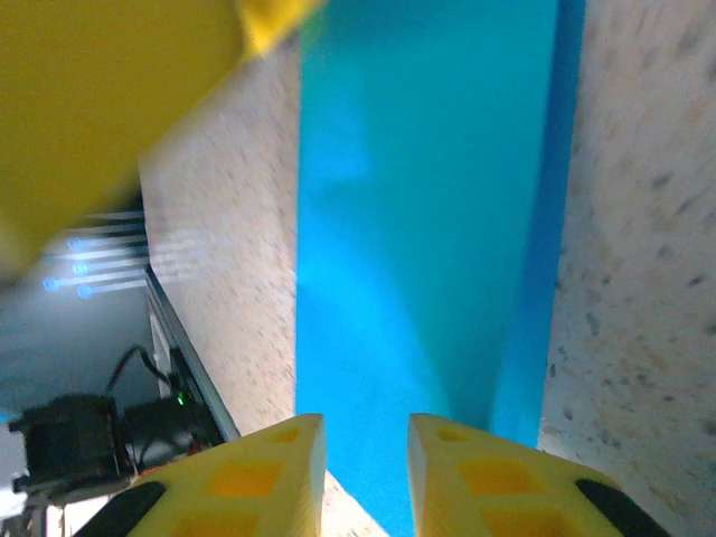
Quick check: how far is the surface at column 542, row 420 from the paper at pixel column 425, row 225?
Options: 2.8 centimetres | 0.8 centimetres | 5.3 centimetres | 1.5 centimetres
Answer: 5.3 centimetres
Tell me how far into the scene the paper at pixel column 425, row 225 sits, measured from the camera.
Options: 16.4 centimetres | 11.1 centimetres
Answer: 11.1 centimetres
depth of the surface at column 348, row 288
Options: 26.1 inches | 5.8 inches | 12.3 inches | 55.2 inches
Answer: 5.8 inches
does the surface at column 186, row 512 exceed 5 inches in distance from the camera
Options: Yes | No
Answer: No
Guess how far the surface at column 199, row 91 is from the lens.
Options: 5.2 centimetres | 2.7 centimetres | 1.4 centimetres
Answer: 5.2 centimetres
